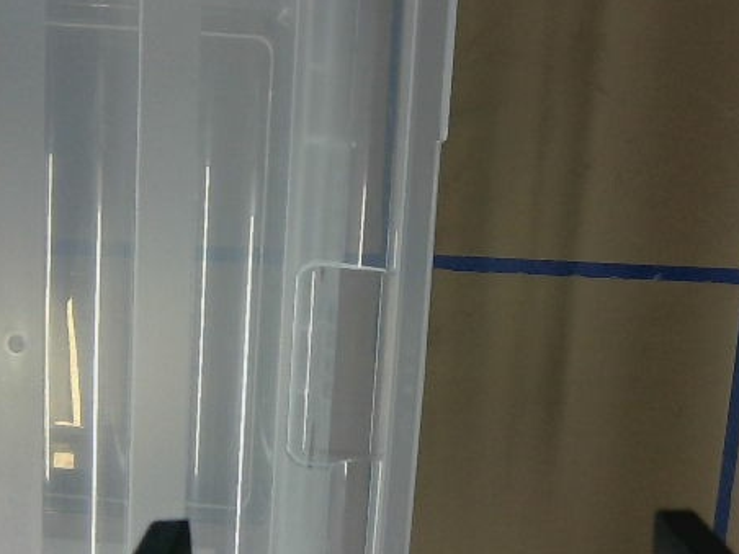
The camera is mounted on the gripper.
If you measured straight from the spot at (553, 285) to the spot at (470, 396) with a ruler, what would you get?
Answer:
~9.3cm
Find the distance between the spot at (731, 35) and the spot at (602, 330).
Answer:
~20.5cm
What's the distance between the spot at (600, 340) and the spot at (520, 216)?
Answer:
~10.0cm
Let me know the depth of the spot at (731, 35).
Answer:
~47.1cm
Estimate the distance from the camera to the spot at (470, 396).
Answer:
~50.9cm
What's the camera's distance to the spot at (491, 131)?
Answer:
~48.0cm
How far from the camera would you say the spot at (600, 340) is?
Answer:
~50.4cm
